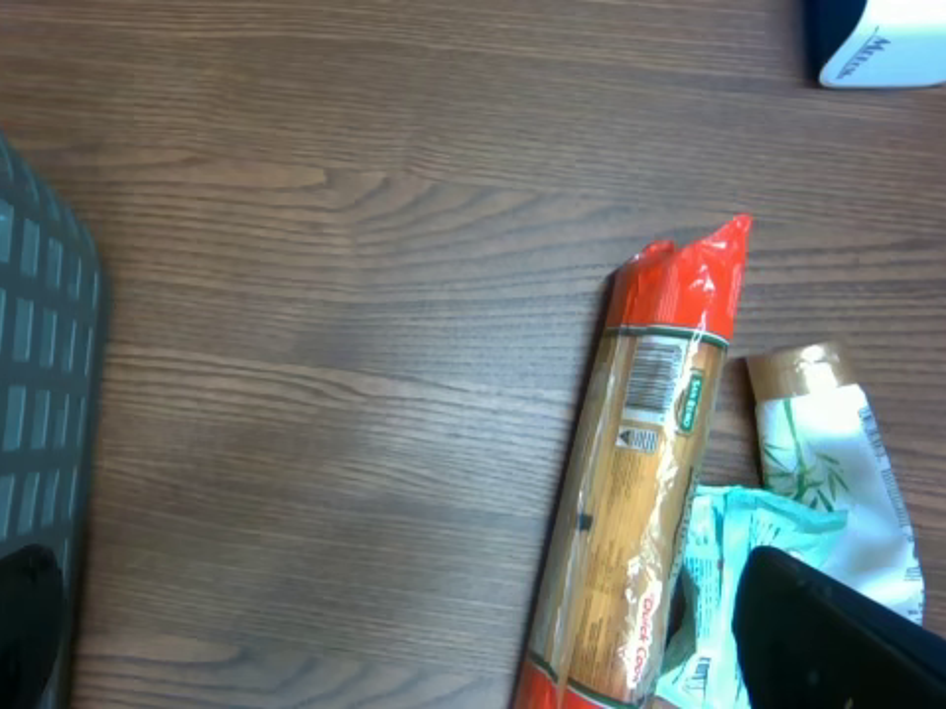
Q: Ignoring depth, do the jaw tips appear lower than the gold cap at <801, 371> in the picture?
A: yes
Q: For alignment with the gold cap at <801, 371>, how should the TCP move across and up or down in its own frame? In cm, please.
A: right: 22.0 centimetres and down: 8.4 centimetres
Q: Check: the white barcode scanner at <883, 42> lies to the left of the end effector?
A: no
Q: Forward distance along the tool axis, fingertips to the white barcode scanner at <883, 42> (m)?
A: approx. 0.325 metres
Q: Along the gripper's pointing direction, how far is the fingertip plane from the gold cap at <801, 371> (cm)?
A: approx. 23.1 centimetres
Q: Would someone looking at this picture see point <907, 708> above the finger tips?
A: no
